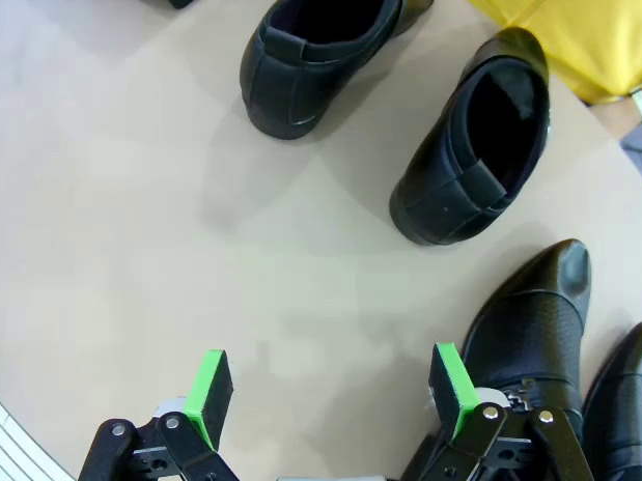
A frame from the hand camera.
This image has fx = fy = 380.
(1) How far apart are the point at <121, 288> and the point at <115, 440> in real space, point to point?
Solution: 17.4 centimetres
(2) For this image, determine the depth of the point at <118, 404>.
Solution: 22.8 centimetres
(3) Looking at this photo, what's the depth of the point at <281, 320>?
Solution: 25.6 centimetres
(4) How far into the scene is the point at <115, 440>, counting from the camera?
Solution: 9.2 centimetres
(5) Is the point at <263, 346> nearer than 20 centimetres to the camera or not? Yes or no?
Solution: no
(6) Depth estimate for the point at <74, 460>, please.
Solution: 21.2 centimetres
